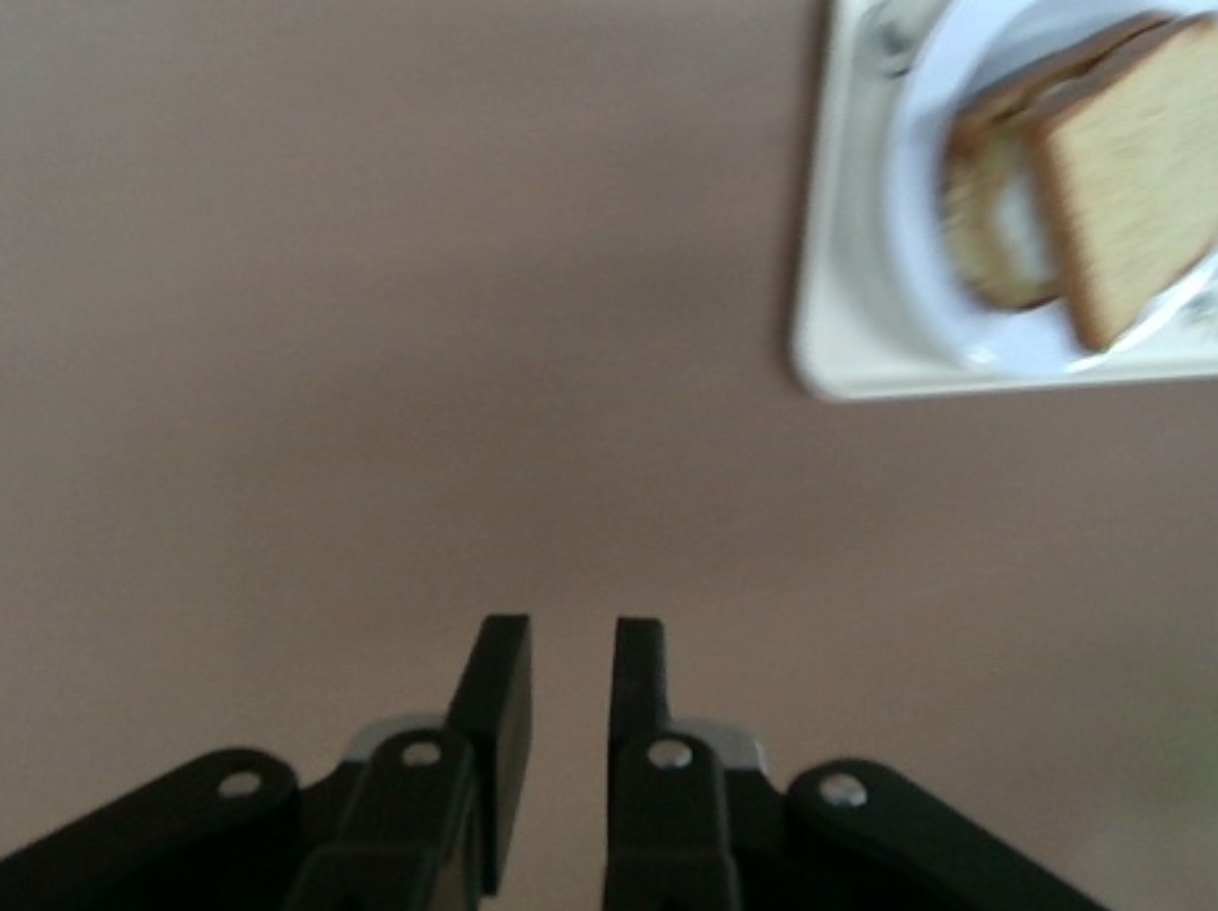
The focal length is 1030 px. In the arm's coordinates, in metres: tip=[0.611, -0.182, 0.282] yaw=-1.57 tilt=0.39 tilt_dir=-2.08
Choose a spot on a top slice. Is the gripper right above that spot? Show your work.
Top slice: pixel (1145, 170)
Where the gripper would land: (377, 305)
Gap right in the picture ≈ 0.346 m
Gap up in the picture ≈ 0.043 m
Picture right, in the arm's axes = (cos(yaw), sin(yaw)) = (cos(-1.57), sin(-1.57)) = (0.001, -1.000)
Picture up, in the arm's axes = (-sin(yaw), cos(yaw)) = (1.000, 0.001)
Move = gap right × picture right + gap up × picture up = 0.346 × (0.001, -1.000) + 0.043 × (1.000, 0.001) = (0.043, -0.346) m
New position = tip + move = (0.611, -0.182) + (0.043, -0.346) = (0.654, -0.528) m
Distance to move = √(0.043² + (-0.346)²) = 0.349 m
Lined up (within 0.02 m)? 0.349 ≥ 0.02, so no
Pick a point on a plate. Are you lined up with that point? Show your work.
Plate: pixel (976, 1)
Where the gripper would land: (377, 305)
Gap right in the picture ≈ 0.285 m
Gap up in the picture ≈ 0.120 m
Picture right, in the arm's axes = (cos(yaw), sin(yaw)) = (cos(-1.57), sin(-1.57)) = (0.001, -1.000)
Picture up, in the arm's axes = (-sin(yaw), cos(yaw)) = (1.000, 0.001)
Move = gap right × picture right + gap up × picture up = 0.285 × (0.001, -1.000) + 0.120 × (1.000, 0.001) = (0.120, -0.285) m
New position = tip + move = (0.611, -0.182) + (0.120, -0.285) = (0.731, -0.467) m
Distance to move = √(0.120² + (-0.285)²) = 0.309 m
Lined up (within 0.02 m)? 0.309 ≥ 0.02, so no
